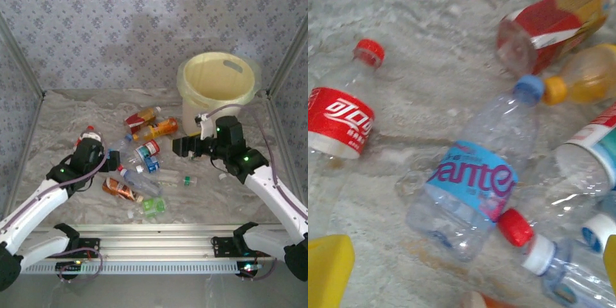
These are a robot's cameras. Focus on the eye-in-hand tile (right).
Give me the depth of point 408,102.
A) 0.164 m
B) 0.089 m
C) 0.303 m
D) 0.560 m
C
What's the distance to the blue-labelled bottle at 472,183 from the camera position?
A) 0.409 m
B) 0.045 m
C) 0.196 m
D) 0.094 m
C
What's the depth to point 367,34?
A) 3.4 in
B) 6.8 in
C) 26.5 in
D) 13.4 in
D
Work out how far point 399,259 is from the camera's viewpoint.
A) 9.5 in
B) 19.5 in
A
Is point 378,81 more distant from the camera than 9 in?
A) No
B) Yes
B
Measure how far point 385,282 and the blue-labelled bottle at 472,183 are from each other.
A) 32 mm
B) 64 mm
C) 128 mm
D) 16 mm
C
